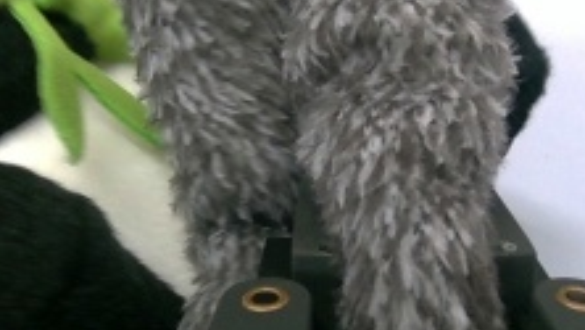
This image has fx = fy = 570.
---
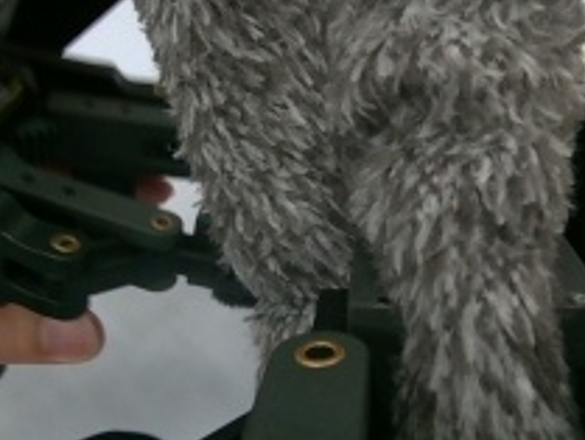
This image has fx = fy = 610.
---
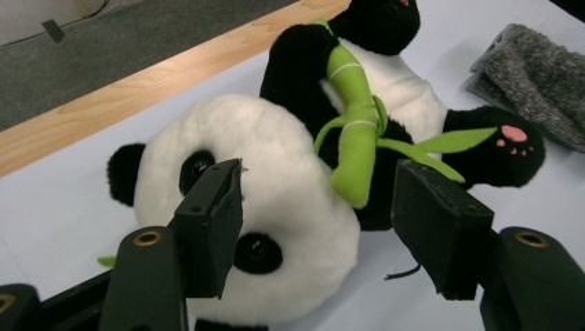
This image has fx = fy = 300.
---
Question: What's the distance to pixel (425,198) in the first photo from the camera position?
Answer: Looks like 7.3 centimeters.

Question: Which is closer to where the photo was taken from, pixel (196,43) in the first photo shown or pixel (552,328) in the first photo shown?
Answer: Pixel (552,328) in the first photo shown sits closer.

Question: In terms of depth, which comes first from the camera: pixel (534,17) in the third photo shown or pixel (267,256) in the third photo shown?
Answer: The closer one is pixel (267,256) in the third photo shown.

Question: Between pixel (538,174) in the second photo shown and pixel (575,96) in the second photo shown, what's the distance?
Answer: I get 1.2 centimeters.

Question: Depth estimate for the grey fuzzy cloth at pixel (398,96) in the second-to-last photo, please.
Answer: Depth: 7.8 centimeters.

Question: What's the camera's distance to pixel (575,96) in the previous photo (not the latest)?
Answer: 7.4 centimeters, roughly.

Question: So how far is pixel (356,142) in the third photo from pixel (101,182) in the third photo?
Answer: Roughly 21.4 centimeters in a straight line.

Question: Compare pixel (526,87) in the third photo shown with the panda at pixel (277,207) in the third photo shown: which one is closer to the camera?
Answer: The panda at pixel (277,207) in the third photo shown, by the look of it.

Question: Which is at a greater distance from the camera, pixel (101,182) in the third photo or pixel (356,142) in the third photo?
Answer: Pixel (101,182) in the third photo is farther.

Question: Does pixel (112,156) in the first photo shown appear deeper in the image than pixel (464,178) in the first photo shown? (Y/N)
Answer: Y

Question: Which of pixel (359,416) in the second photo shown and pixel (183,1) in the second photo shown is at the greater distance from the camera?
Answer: Pixel (183,1) in the second photo shown is the more distant one.

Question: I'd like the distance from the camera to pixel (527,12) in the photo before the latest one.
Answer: It's 7.2 centimeters away.

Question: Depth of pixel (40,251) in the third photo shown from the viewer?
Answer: About 21.6 centimeters from the camera.

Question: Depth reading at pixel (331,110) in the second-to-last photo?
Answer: 8.9 centimeters from the camera.

